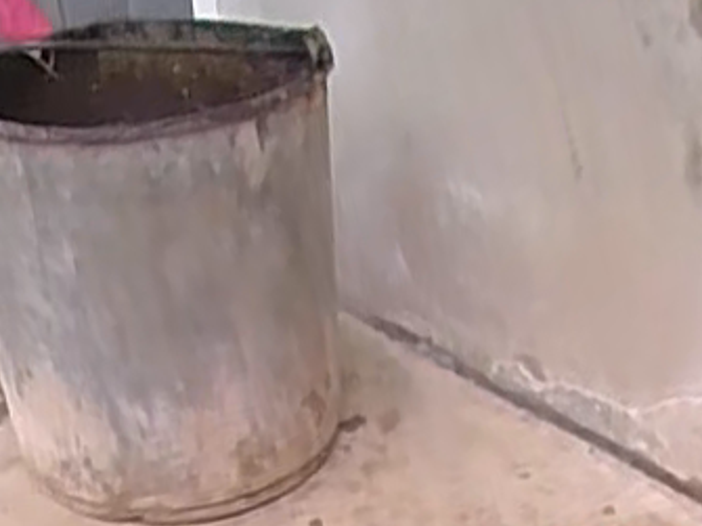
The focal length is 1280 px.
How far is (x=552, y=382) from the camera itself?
1035mm

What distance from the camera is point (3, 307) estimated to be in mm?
899

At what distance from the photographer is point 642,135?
902 mm

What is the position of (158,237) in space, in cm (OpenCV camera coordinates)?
(-12.9, -1.7, 84.7)

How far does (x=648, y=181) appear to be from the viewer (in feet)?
2.991

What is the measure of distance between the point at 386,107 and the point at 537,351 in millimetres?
237

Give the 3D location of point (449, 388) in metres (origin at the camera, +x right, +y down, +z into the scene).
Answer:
(0.080, 0.105, 1.092)

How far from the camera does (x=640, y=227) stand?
934mm

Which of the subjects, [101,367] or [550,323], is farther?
[550,323]

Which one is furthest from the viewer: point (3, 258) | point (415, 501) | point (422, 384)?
point (422, 384)

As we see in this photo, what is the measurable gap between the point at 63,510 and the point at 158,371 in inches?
6.43

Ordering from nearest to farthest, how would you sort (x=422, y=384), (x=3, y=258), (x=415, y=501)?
(x=3, y=258), (x=415, y=501), (x=422, y=384)

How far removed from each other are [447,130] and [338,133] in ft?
0.344

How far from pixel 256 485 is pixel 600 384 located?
0.883 feet

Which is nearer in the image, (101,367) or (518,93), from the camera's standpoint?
(101,367)

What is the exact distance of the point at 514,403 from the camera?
1071 millimetres

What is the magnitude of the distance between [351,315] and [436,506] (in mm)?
262

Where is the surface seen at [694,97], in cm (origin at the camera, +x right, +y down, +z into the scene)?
(21.5, -10.5, 85.1)

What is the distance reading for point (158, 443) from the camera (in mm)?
909

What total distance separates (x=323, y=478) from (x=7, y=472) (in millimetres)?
252

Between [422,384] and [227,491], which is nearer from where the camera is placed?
[227,491]

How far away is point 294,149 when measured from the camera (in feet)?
2.870

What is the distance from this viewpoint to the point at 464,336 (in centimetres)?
110.6
